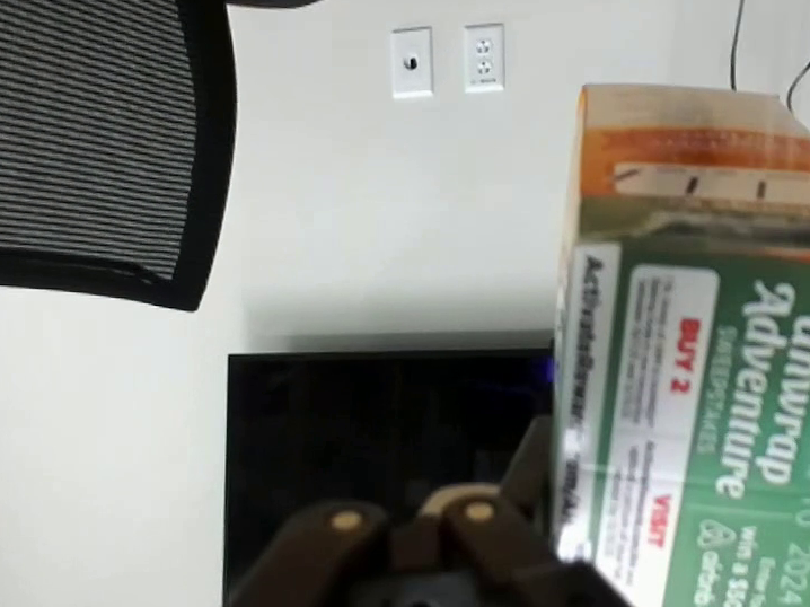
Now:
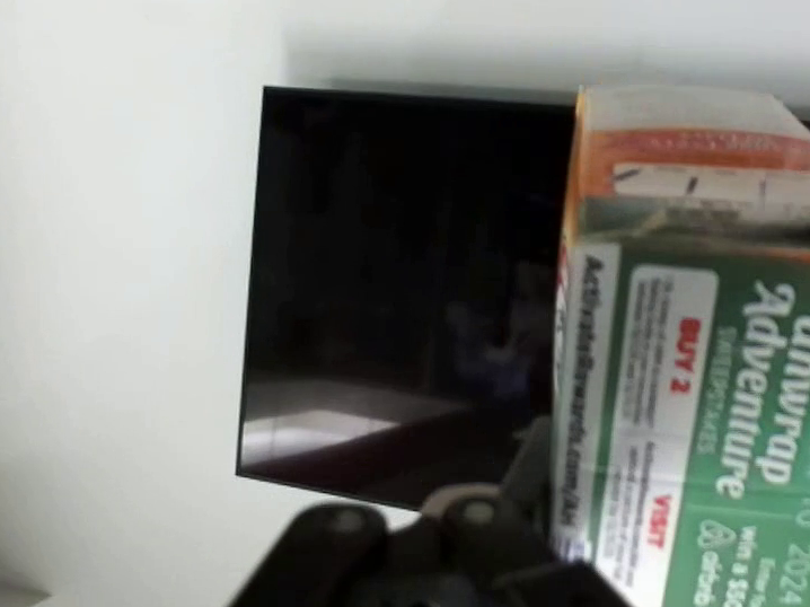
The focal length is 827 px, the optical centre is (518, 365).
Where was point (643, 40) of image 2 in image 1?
hidden
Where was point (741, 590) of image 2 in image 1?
moved
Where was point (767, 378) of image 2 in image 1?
moved
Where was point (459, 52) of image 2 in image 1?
[410, 305]
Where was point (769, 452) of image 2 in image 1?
moved
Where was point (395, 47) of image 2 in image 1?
[349, 306]
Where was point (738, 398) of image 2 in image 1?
moved
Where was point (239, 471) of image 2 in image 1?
out of view
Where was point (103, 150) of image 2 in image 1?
[71, 423]
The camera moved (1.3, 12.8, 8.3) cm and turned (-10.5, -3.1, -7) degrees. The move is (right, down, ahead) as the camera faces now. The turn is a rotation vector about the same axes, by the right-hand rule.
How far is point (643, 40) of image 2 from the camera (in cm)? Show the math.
Same point in image 1: hidden, so can't triangulate
Depth ~ 133.2 cm
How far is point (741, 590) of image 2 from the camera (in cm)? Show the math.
Same point in image 1: it moved, so can't triangulate
Depth ~ 13.4 cm
